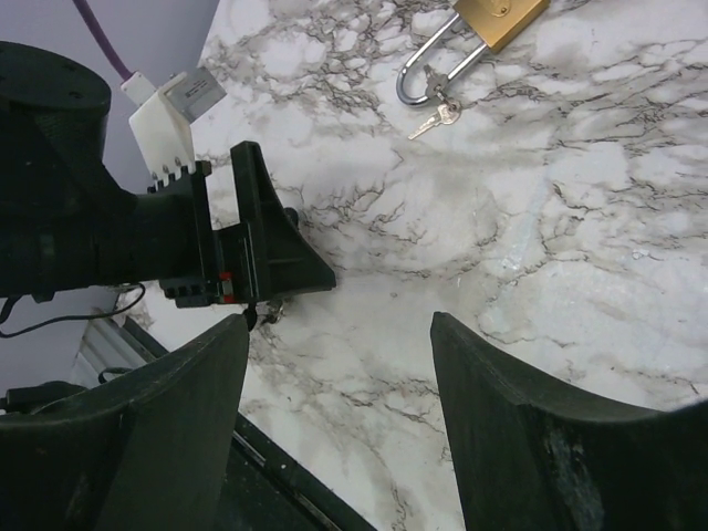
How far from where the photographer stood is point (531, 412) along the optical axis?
6.8 centimetres

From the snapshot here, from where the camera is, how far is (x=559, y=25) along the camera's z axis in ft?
0.910

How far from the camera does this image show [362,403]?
1.026ft

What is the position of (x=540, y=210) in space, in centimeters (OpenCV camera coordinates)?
(11.1, -3.4, 26.1)

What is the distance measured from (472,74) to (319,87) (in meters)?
0.164

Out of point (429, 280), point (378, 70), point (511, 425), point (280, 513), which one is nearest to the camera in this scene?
point (511, 425)

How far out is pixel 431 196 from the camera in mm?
311

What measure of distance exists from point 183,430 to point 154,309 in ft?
1.595

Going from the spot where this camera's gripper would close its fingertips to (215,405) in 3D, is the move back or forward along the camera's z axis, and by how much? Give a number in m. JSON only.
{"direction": "back", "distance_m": 0.037}

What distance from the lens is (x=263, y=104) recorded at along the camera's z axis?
472 millimetres

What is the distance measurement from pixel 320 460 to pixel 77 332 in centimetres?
50.3

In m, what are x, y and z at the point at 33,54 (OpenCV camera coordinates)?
(-0.147, -0.097, 0.196)

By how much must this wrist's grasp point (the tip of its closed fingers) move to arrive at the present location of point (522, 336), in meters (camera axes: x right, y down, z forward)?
(0.103, 0.021, 0.104)

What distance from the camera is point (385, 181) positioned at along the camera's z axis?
0.341 metres

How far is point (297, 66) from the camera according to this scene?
44.7cm

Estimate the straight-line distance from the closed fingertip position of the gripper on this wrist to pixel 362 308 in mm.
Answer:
181

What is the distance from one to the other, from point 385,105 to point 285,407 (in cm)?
26.3

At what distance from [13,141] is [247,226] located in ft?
0.387

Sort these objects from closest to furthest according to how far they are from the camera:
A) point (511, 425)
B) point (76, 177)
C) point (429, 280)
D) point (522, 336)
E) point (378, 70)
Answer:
point (511, 425) < point (76, 177) < point (522, 336) < point (429, 280) < point (378, 70)

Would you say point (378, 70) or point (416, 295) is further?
point (378, 70)

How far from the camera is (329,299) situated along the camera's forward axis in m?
0.353

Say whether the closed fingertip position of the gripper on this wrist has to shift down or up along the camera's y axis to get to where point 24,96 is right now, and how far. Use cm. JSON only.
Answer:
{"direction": "up", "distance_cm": 8.8}

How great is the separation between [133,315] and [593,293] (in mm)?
536

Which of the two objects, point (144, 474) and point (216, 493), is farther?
point (216, 493)

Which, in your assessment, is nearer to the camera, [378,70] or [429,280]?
[429,280]

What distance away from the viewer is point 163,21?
0.604m

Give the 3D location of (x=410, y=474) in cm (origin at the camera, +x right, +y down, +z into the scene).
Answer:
(3.5, 13.3, 27.8)
